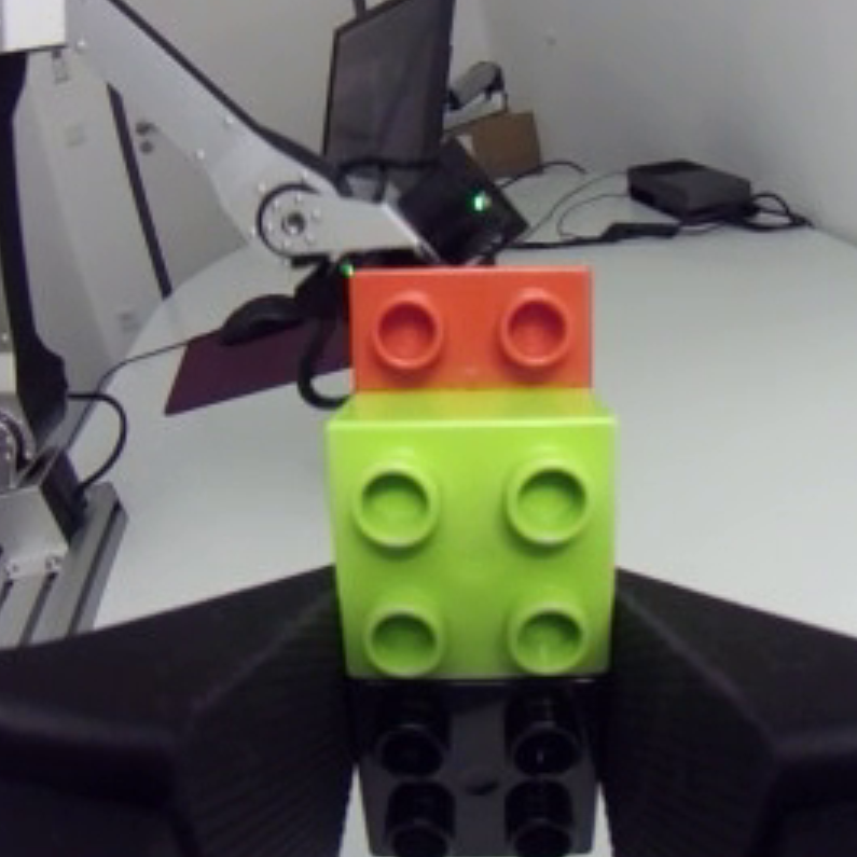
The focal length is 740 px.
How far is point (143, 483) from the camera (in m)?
0.622
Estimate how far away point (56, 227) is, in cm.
242.1
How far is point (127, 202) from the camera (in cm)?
264.0
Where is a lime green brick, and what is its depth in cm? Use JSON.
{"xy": [470, 470], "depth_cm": 8.1}
